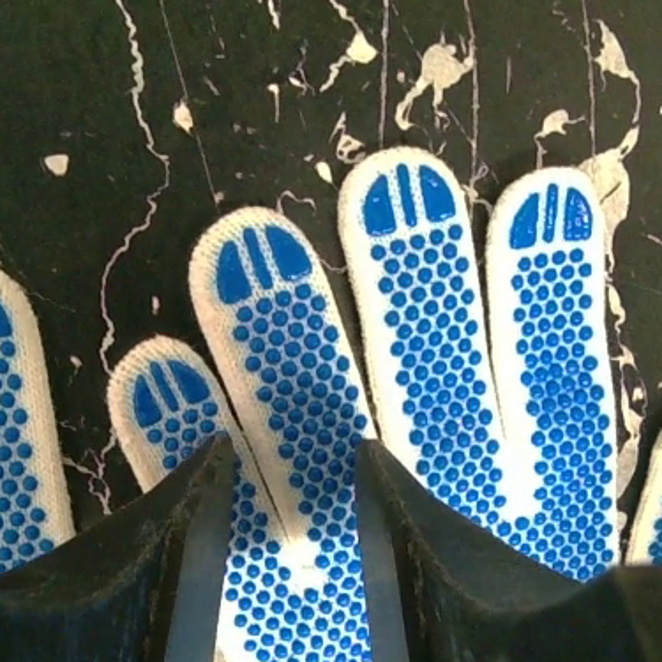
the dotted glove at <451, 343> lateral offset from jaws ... 35 mm to the right.
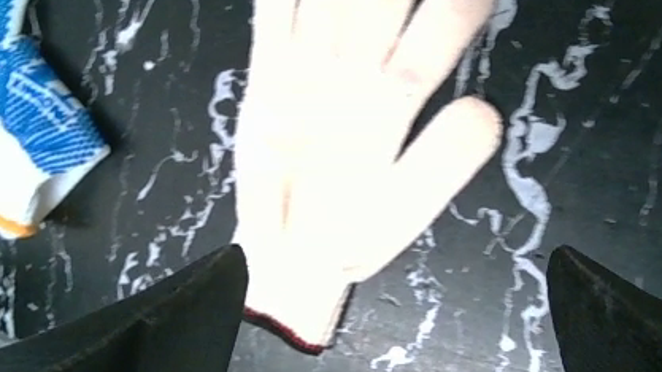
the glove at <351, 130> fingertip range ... 169 mm.
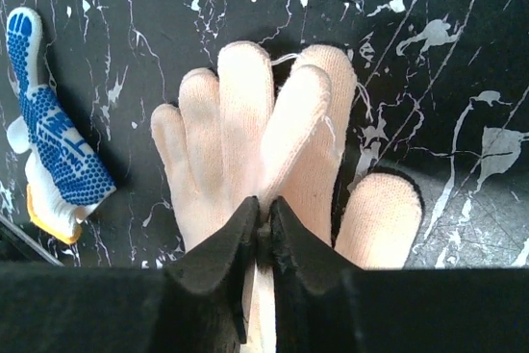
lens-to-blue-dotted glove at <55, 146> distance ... 281 mm.
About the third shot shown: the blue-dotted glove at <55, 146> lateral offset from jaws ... 161 mm to the left.
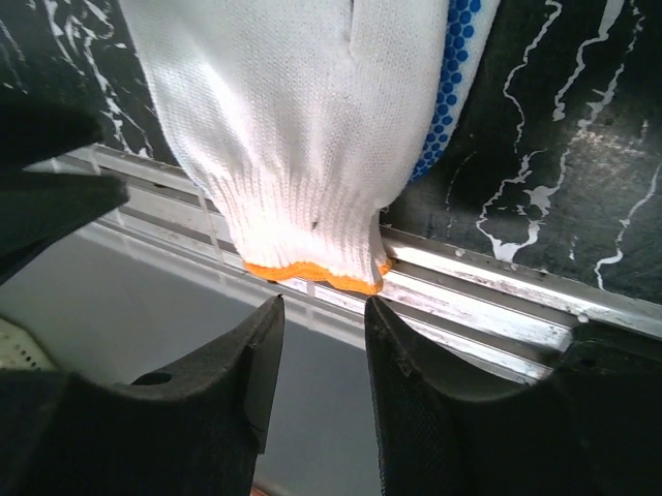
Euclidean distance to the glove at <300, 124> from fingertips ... 69 mm.
